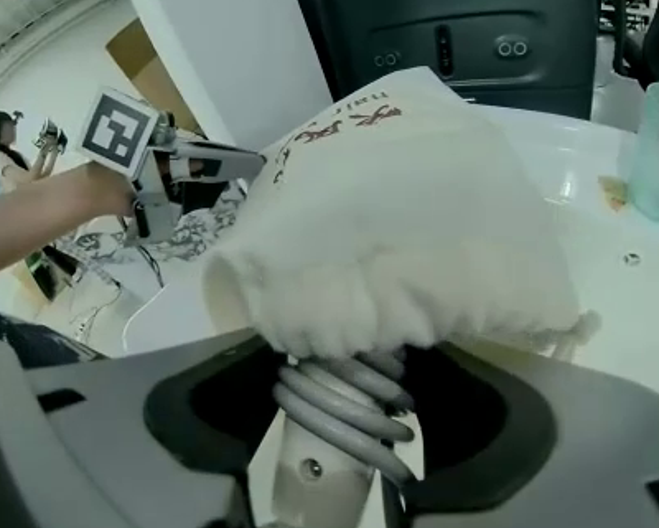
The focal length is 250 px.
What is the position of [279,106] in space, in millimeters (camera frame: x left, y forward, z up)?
(102, 406, 291)

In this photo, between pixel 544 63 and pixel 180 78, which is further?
pixel 180 78

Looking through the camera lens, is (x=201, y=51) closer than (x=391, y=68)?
Yes

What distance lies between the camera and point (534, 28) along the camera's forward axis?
194mm

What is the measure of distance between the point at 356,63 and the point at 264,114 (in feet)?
0.73

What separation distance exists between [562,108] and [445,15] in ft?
0.87

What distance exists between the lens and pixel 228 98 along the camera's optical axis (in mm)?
343

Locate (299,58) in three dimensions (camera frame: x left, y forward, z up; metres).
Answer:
(0.069, 0.377, 0.389)

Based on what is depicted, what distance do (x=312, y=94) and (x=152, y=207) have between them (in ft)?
1.27

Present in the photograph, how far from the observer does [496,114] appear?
217 mm

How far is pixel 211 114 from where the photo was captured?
0.37 metres

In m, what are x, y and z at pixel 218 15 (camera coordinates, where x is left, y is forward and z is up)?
(0.191, 0.255, 0.373)

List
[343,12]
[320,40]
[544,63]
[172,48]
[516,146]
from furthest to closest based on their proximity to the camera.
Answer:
[320,40] > [343,12] > [172,48] > [544,63] > [516,146]

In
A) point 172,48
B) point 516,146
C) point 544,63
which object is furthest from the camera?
point 172,48

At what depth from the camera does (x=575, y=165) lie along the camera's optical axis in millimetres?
160

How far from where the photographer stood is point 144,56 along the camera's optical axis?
0.85 meters

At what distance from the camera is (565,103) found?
258 mm

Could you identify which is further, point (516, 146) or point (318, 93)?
point (318, 93)

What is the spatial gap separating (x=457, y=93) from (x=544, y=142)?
0.25 metres

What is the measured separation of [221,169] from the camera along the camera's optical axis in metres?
0.24

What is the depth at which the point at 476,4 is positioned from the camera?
20.6 cm

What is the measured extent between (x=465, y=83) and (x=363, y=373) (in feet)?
1.58

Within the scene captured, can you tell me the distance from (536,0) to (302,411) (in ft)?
1.71
